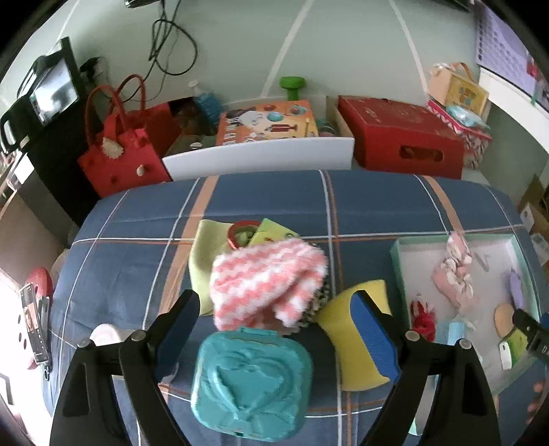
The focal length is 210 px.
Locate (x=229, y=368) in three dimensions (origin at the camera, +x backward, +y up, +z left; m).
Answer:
(-0.119, -0.089, 0.029)

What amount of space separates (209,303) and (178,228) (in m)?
0.149

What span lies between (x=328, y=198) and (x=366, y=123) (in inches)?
9.21

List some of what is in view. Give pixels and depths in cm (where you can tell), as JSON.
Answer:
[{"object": "light green cloth", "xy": [202, 261], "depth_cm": 25.4}, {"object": "teal plastic case", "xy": [252, 383], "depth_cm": 11.3}, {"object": "phone", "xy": [33, 323]}, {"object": "white bin", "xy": [261, 154], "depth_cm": 39.3}, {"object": "pink-and-white fluffy cloth", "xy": [268, 281], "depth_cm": 16.6}, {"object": "red bag", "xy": [124, 151], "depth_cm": 39.4}]

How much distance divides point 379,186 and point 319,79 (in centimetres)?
43.4

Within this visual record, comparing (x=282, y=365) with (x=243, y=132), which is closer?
(x=282, y=365)

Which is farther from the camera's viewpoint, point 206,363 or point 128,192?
point 128,192

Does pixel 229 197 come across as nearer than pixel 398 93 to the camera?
Yes

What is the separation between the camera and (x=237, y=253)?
0.223 m

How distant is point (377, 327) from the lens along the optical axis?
78 millimetres

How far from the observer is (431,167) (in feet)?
1.349

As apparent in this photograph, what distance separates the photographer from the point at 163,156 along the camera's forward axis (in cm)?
41.4

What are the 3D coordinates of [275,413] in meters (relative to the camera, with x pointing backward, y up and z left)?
(-0.101, -0.115, -0.001)

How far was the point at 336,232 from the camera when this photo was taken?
278mm

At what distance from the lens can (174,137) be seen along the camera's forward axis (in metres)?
0.453

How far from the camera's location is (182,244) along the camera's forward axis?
29.3 cm

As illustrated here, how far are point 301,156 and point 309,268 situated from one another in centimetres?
29.5

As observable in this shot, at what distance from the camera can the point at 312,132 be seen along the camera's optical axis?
1.365ft
